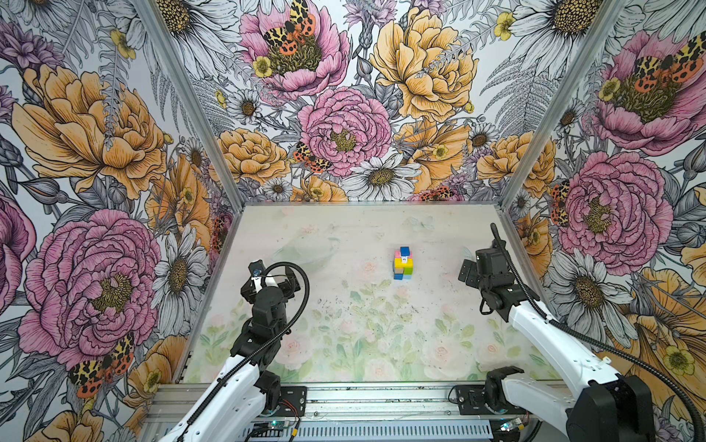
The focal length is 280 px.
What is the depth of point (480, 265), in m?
0.68
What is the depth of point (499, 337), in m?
0.87
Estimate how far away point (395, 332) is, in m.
0.88
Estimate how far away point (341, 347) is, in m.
0.85
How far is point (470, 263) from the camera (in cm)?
79.4
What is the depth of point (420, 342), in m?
0.86
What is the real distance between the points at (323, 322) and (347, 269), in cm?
20.9
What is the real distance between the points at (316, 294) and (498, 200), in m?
0.92
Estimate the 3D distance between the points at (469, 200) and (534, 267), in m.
0.39
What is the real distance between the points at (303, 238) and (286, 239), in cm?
7.0
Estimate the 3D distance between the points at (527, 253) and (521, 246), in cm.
3.7
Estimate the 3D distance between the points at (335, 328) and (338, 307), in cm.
6.8
